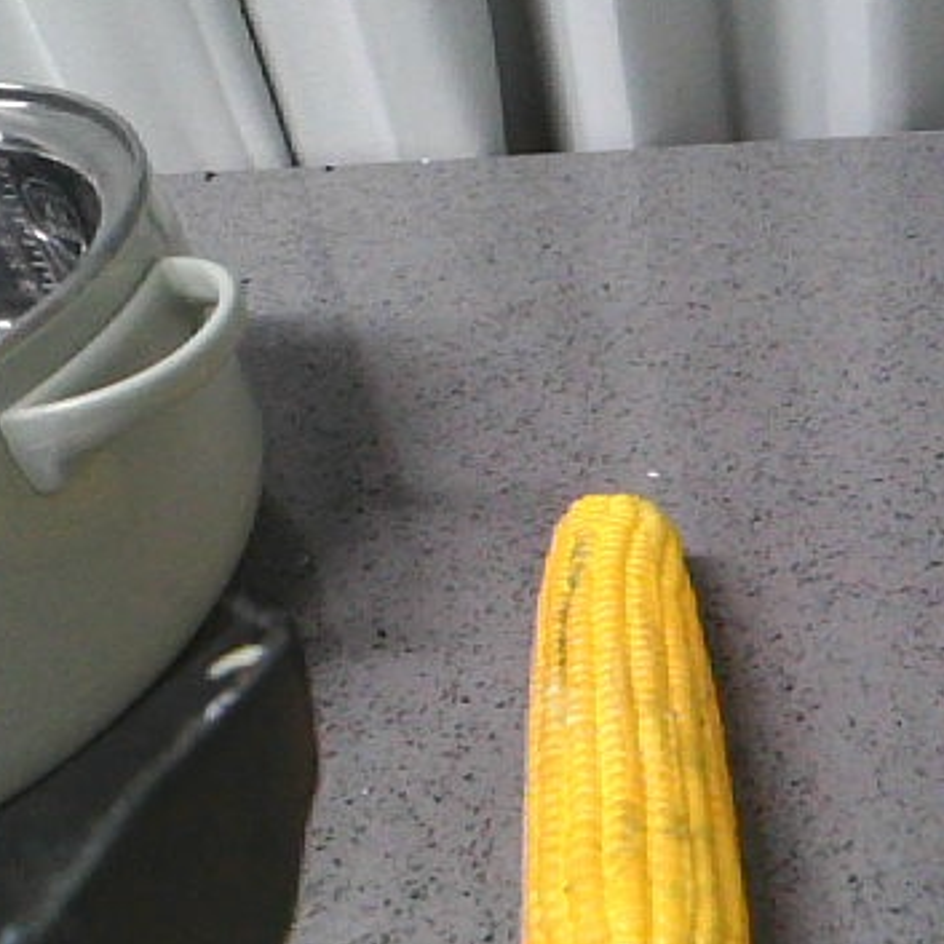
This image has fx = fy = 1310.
Operator: Suppose two grippers wait at opposite side edges of the image. Which one, left or right, has the shorter reach to the yellow corn?
Robot: right
Operator: Is the strip of image to the left of the yellow corn wider than the strip to its right?
Robot: yes
